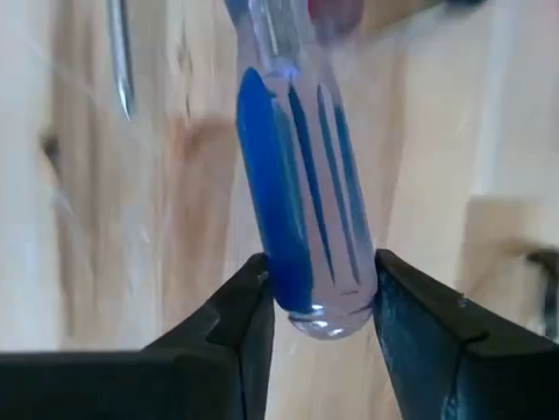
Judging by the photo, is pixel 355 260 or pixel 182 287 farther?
pixel 182 287

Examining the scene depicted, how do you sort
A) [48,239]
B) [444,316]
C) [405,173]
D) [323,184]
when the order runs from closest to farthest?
[444,316]
[323,184]
[48,239]
[405,173]

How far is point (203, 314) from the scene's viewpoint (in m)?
0.070

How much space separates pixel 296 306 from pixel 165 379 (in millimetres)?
59

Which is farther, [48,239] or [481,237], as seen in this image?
[481,237]

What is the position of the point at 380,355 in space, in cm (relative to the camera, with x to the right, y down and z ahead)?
(4.6, 6.6, 17.2)

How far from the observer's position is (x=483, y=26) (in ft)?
0.524

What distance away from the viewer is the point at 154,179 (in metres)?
0.138

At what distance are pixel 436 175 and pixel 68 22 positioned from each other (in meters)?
0.152

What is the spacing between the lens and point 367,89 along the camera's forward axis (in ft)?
0.498

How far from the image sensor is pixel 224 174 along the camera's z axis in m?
0.144

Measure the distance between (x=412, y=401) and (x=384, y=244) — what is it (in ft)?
0.298

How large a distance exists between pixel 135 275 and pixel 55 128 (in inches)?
2.30

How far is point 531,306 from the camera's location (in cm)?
18.7

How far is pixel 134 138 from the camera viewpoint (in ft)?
0.442

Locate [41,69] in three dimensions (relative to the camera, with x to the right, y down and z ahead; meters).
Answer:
(-0.079, -0.047, 0.125)

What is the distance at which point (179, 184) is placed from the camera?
0.141m

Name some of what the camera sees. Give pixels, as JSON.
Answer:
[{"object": "clear-blue screwdriver", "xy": [302, 200]}]
